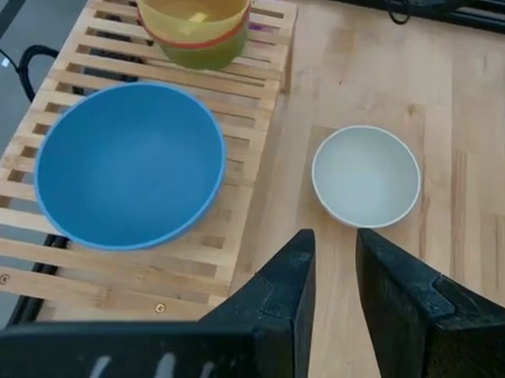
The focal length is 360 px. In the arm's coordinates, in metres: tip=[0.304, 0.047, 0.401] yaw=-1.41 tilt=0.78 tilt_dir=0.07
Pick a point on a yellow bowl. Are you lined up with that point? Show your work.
Yellow bowl: at (193, 8)
Where the gripper would land if lowered vertically: (287, 321)
Error right in the picture ≈ -0.124 m
Error up in the picture ≈ 0.327 m
Picture right, in the arm's axes = (cos(yaw), sin(yaw)) = (cos(-1.41), sin(-1.41)) = (0.160, -0.987)
Picture up, in the arm's axes = (-sin(yaw), cos(yaw)) = (0.987, 0.160)
Move = error right × picture right + error up × picture up = -0.124 × (0.160, -0.987) + 0.327 × (0.987, 0.160) = (0.303, 0.175) m
Goal = tip + move = (0.304, 0.047) + (0.303, 0.175) = (0.607, 0.222) m
Length of the move = √(0.303² + 0.175²) = 0.350 m
Lined up (within 0.02 m)? 0.350 ≥ 0.02, so no
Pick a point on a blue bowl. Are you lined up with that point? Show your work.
Blue bowl: at (128, 177)
Where the gripper would land if lowered vertically: (287, 321)
Error right in the picture ≈ -0.156 m
Error up in the picture ≈ 0.111 m
Picture right, in the arm's axes = (cos(yaw), sin(yaw)) = (cos(-1.41), sin(-1.41)) = (0.160, -0.987)
Picture up, in the arm's axes = (-sin(yaw), cos(yaw)) = (0.987, 0.160)
Move = error right × picture right + error up × picture up = -0.156 × (0.160, -0.987) + 0.111 × (0.987, 0.160) = (0.085, 0.172) m
Goal = tip + move = (0.304, 0.047) + (0.085, 0.172) = (0.389, 0.219) m
Length of the move = √(0.085² + 0.172²) = 0.192 m
Lined up (within 0.02 m)? 0.192 ≥ 0.02, so no
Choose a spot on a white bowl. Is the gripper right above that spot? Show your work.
White bowl: at (366, 170)
Where the gripper would land if lowered vertically: (287, 321)
Error right in the picture ≈ 0.112 m
Error up in the picture ≈ 0.212 m
Picture right, in the arm's axes = (cos(yaw), sin(yaw)) = (cos(-1.41), sin(-1.41)) = (0.160, -0.987)
Picture up, in the arm's axes = (-sin(yaw), cos(yaw)) = (0.987, 0.160)
Move = error right × picture right + error up × picture up = 0.112 × (0.160, -0.987) + 0.212 × (0.987, 0.160) = (0.227, -0.077) m
Goal = tip + move = (0.304, 0.047) + (0.227, -0.077) = (0.531, -0.030) m
Length of the move = √(0.227² + (-0.077)²) = 0.240 m
Lined up (within 0.02 m)? 0.240 ≥ 0.02, so no
